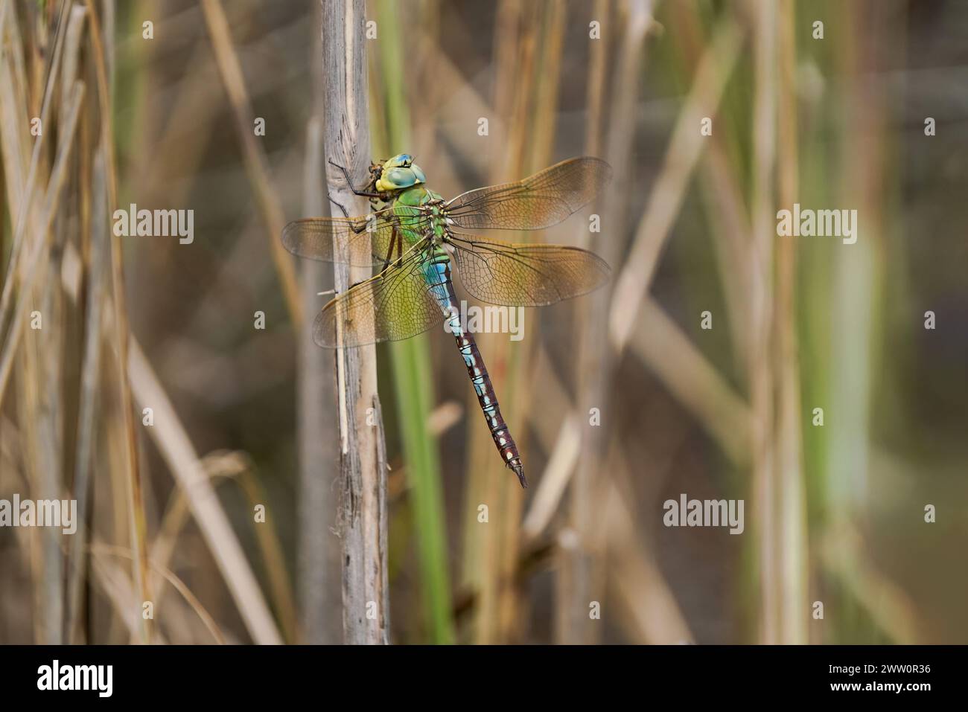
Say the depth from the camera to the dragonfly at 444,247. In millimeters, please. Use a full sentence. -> Relative to the camera, the dragonfly at 444,247 sits at a depth of 245 mm.
